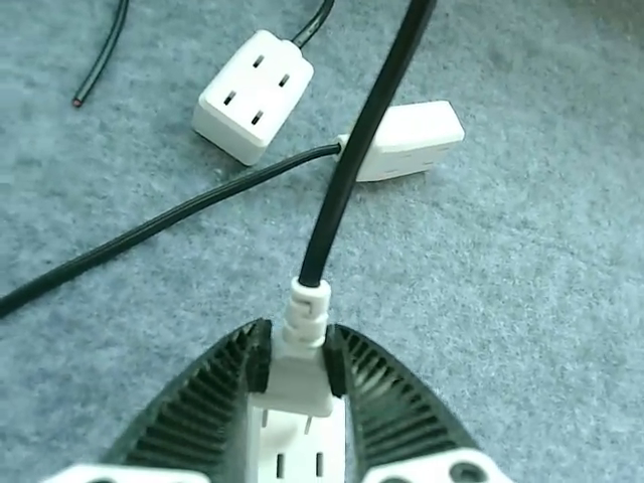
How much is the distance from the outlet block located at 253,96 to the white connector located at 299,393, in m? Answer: 0.107 m
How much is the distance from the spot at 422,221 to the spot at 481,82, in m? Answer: 0.101 m
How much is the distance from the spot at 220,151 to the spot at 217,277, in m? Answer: 0.050 m
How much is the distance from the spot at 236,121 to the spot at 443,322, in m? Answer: 0.116 m
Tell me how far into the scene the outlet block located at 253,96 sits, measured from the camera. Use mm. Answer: 167 mm
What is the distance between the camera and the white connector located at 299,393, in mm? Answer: 117 mm
